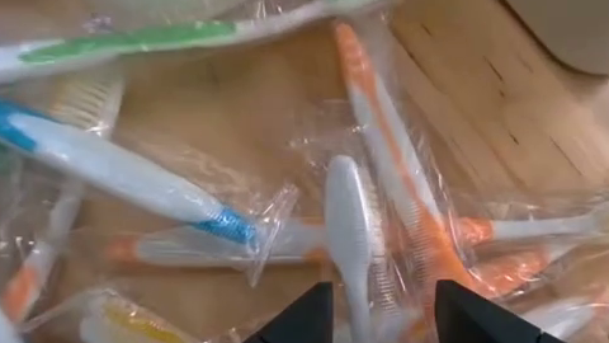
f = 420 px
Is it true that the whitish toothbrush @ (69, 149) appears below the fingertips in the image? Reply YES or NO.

NO.

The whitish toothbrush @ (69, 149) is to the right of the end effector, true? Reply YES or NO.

NO

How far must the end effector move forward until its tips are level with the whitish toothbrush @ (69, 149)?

The along-axis distance from the fingertips to the whitish toothbrush @ (69, 149) works out to 1.7 cm.

